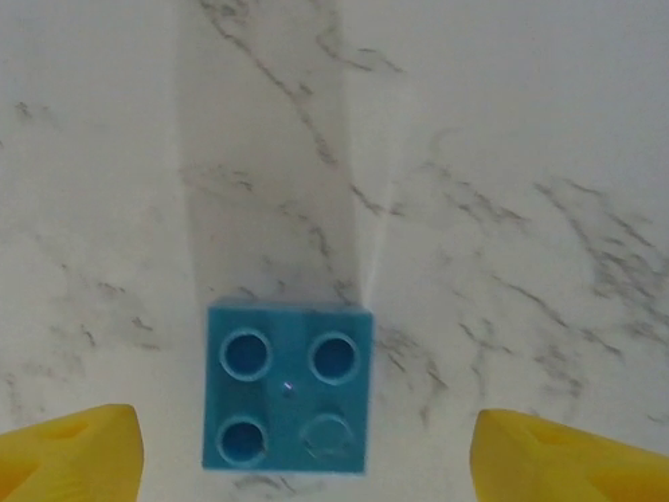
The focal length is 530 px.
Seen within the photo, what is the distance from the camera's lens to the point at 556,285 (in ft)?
0.408

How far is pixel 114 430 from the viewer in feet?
0.263

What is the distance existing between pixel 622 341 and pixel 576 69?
0.064 meters

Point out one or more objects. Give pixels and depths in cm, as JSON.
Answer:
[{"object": "blue two-by-two brick", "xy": [289, 387], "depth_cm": 9.8}]

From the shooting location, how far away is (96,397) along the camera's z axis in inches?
4.48

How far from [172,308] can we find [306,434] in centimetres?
4.2

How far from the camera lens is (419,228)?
0.397 feet

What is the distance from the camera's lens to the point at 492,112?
0.401 feet

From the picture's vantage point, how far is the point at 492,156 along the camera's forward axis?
0.122 m

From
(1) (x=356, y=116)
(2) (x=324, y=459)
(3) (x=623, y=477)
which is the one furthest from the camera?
(1) (x=356, y=116)

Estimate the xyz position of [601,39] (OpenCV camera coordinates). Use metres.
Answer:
(0.061, -0.048, 0.125)

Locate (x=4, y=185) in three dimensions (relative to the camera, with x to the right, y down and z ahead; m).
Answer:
(-0.073, -0.014, 0.111)

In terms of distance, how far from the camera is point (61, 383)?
113 mm

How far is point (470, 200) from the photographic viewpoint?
122 mm

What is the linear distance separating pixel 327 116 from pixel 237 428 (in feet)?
0.227

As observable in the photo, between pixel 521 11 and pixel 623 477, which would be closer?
pixel 623 477

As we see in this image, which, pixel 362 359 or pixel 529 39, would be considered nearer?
pixel 362 359

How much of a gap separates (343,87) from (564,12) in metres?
0.054
